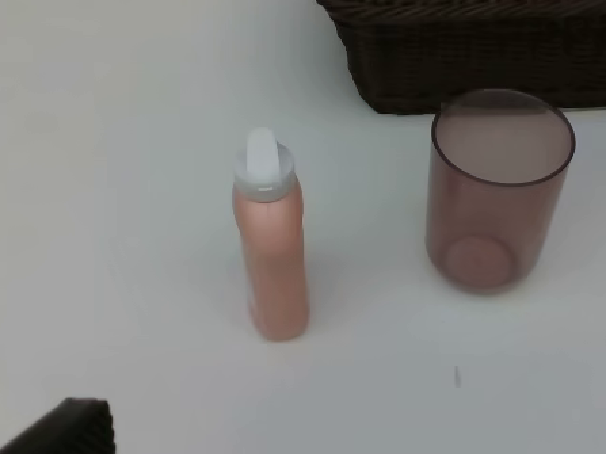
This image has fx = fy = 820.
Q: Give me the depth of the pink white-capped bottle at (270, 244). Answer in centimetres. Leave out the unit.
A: 38.4
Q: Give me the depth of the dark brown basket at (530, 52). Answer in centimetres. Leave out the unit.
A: 49.4
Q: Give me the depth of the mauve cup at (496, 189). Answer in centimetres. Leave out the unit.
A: 37.7
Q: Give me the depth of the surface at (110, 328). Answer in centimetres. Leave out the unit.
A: 45.4
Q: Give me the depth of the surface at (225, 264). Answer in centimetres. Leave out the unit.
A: 47.8
